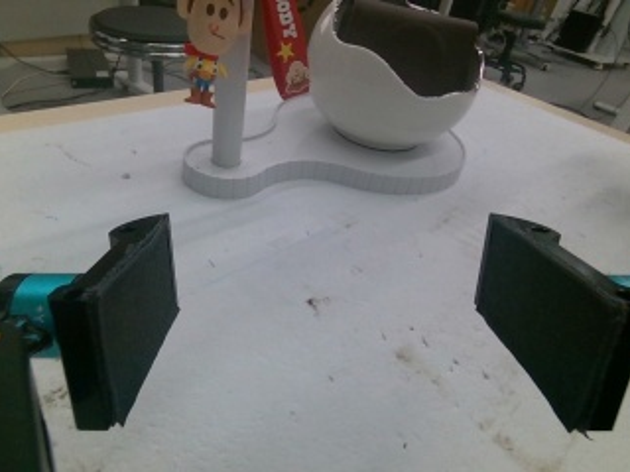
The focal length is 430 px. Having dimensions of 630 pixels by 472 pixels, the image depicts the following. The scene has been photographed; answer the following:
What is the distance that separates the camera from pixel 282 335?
7.88 inches

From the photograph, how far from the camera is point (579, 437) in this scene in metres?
0.19

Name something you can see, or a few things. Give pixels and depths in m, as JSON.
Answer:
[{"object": "bowl", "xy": [377, 107], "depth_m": 0.302}]

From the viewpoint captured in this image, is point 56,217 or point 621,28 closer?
point 56,217

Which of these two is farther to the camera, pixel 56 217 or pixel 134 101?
pixel 134 101

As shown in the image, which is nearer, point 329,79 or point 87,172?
point 87,172

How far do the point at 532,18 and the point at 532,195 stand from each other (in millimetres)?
3178

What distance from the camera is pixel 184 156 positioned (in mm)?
285

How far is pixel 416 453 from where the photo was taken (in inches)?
6.61

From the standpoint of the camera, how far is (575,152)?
1.530 ft

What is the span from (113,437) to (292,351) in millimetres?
80

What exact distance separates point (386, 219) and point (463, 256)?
5.5 cm

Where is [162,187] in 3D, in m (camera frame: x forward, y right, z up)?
(0.276, -0.101, 0.032)

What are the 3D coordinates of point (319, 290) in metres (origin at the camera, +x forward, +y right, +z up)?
(0.229, 0.002, -0.029)

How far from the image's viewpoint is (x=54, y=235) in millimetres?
223

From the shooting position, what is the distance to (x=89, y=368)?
0.07 m

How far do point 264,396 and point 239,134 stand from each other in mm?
171

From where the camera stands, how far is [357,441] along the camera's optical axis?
0.17 metres
